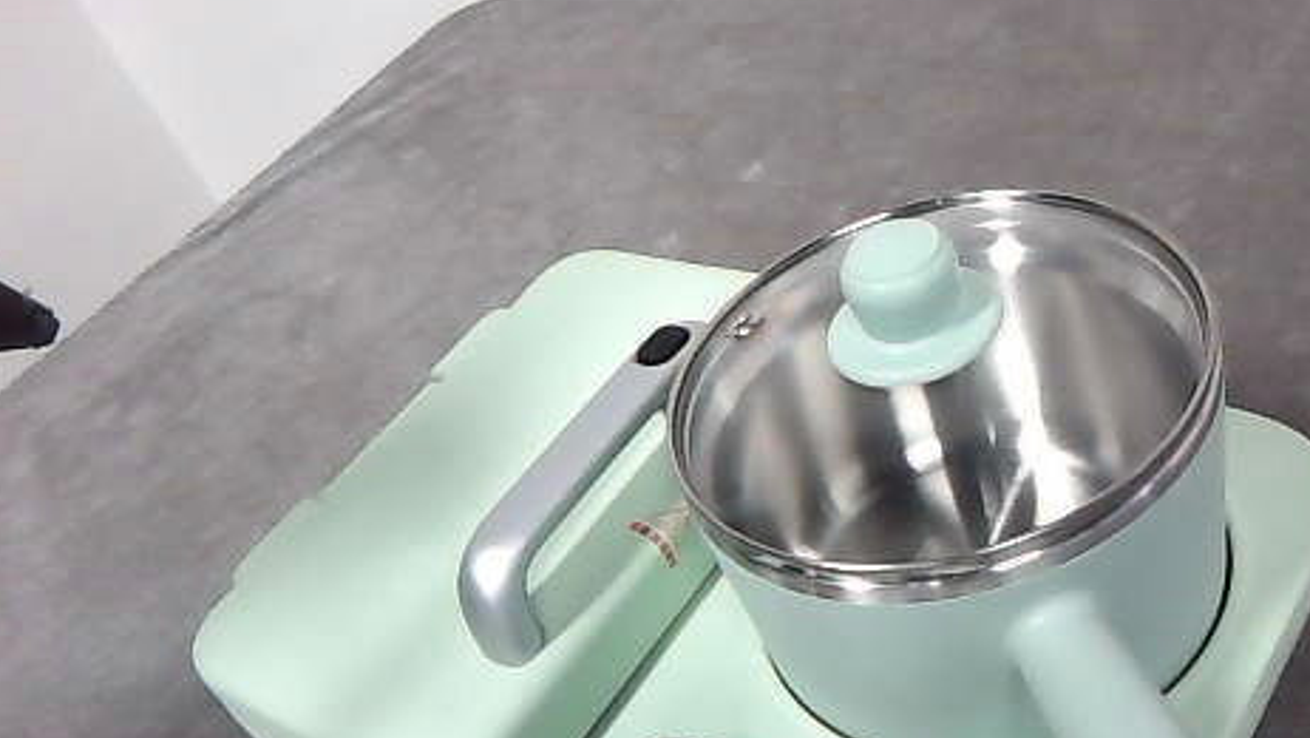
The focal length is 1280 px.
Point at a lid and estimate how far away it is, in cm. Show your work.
Location: (965, 381)
Edges: (688, 490), (1207, 298)
Apparent span = √((1207 - 688)² + (490 - 298)²) = 553 px
Real span ≈ 15.3 cm
Depth = focal length × real span / apparent span = 1280 × 15.3 / 553 = 35.4 cm
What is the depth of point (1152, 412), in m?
0.354
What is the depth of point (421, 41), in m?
1.042
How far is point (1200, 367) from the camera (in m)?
0.334
